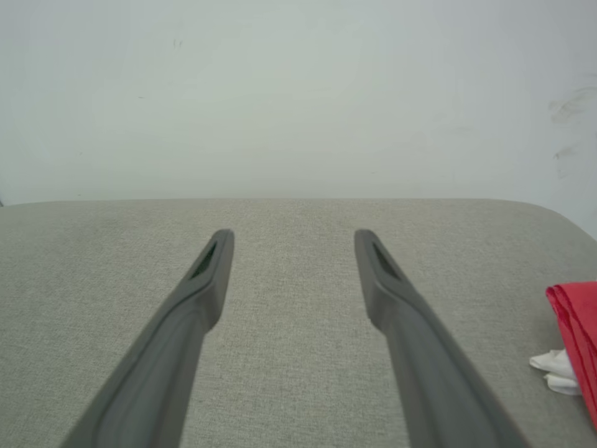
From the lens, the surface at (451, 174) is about sixty-four centimetres away.
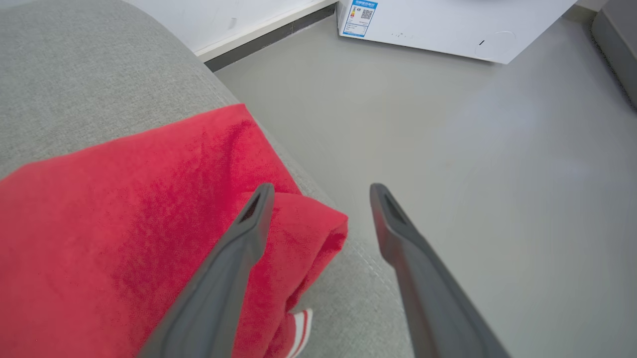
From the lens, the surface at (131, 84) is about nineteen centimetres away.
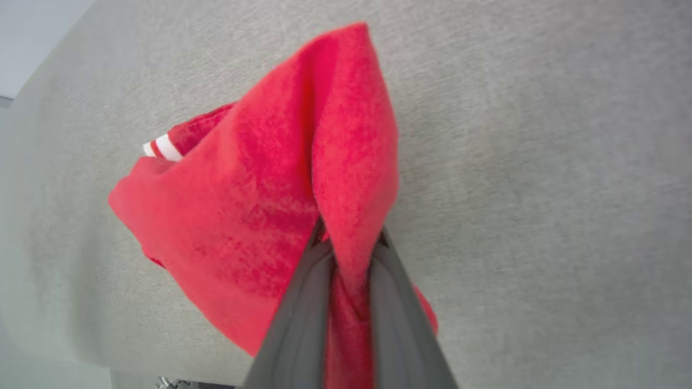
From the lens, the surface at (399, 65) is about sixteen centimetres away.
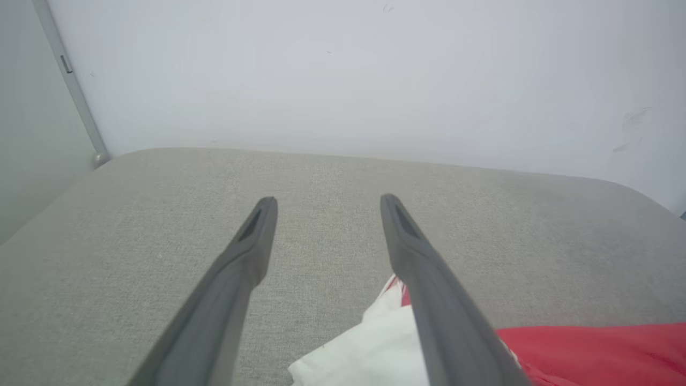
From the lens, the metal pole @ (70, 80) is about fifty-four centimetres away.
